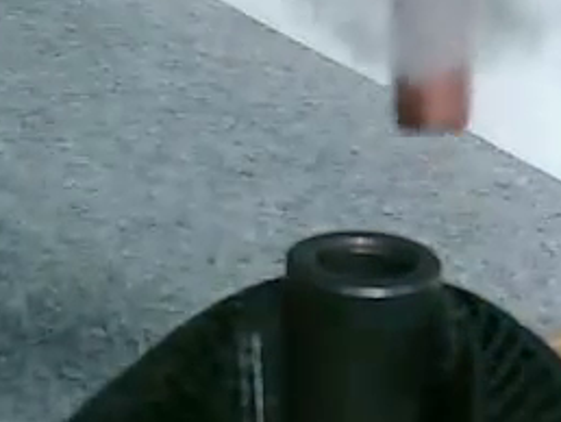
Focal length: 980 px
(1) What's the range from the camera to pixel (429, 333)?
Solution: Its depth is about 12 cm.
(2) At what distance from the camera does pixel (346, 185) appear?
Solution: Maybe 51 cm.
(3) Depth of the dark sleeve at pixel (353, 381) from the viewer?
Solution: The depth is 11 cm.
